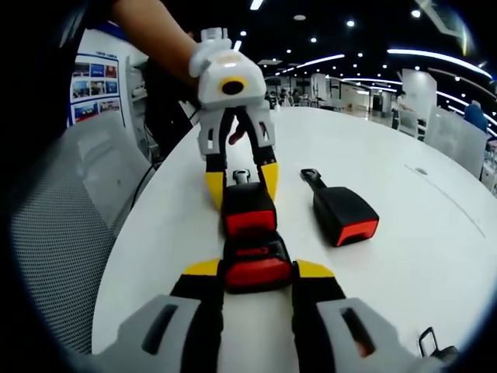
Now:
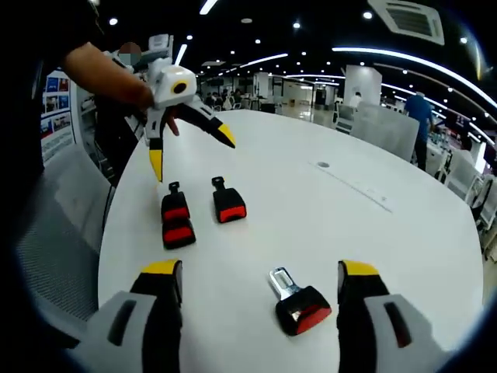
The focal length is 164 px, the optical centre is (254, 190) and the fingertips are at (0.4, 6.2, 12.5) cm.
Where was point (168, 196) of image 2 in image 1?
[233, 187]
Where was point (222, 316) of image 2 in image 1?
out of view
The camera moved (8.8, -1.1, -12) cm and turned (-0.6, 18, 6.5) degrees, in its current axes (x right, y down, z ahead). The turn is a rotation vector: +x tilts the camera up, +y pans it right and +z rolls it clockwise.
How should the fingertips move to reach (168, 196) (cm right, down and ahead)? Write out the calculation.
In image 1: (233, 187)
Lens distortion: too large to triangulate
Depth by eye: about 28.0 cm
Right of the camera: about -16.0 cm
Down from the camera: about 1.2 cm
From the fingertips = (right, down, depth) - fingertips = (-16.0, 1.2, 28.0) - (0.4, 6.2, 12.5) = (-16.4, -5.0, 15.5) cm
Between the fingers? no
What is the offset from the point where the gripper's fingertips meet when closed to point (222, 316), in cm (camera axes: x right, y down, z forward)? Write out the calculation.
In image 1: out of view, so can't triangulate
Depth by eye: about 14.3 cm
Right of the camera: about -3.6 cm
Down from the camera: about 14.3 cm
From the fingertips = (right, down, depth) - fingertips = (-3.6, 14.3, 14.3) - (0.4, 6.2, 12.5) = (-4.0, 8.1, 1.8) cm
Between the fingers? no
